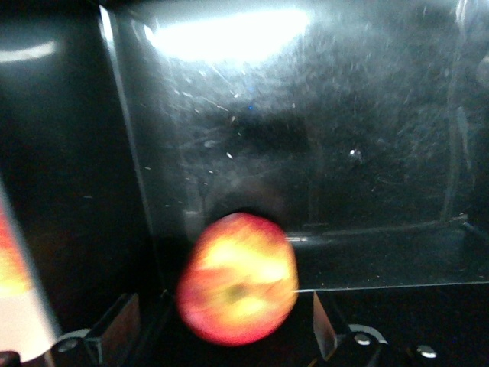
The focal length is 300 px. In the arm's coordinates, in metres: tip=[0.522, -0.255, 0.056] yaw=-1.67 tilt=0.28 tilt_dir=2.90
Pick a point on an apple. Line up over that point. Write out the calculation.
Apple: pixel (238, 277)
Spot straight below the gripper: (229, 287)
Gap right in the image ≈ 0.005 m
Gap up in the image ≈ 0.004 m
Image right, in the arm's axes = (cos(yaw), sin(yaw)) = (cos(-1.67), sin(-1.67)) = (-0.099, -0.995)
Image up, in the arm's axes = (-sin(yaw), cos(yaw)) = (0.995, -0.099)
Move = gap right · image right + gap up · image up = 0.005 · (-0.099, -0.995) + 0.004 · (0.995, -0.099) = (0.003, -0.005) m
Goal = tip + move = (0.522, -0.255) + (0.003, -0.005) = (0.525, -0.260) m
Length of the move = √(0.003² + (-0.005)²) = 0.006 m
Already lined up (within 0.02 m)? 0.006 < 0.02, so yes
